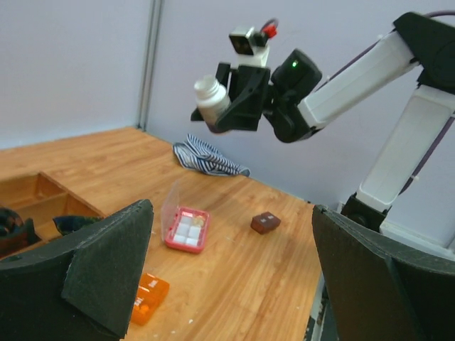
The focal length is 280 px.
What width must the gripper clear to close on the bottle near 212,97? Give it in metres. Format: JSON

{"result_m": 0.050}

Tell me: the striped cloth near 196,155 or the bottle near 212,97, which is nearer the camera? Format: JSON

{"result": "bottle"}

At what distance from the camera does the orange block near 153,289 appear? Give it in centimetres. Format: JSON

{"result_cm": 35.4}

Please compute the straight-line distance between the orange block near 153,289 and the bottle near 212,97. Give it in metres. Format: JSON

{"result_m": 0.273}

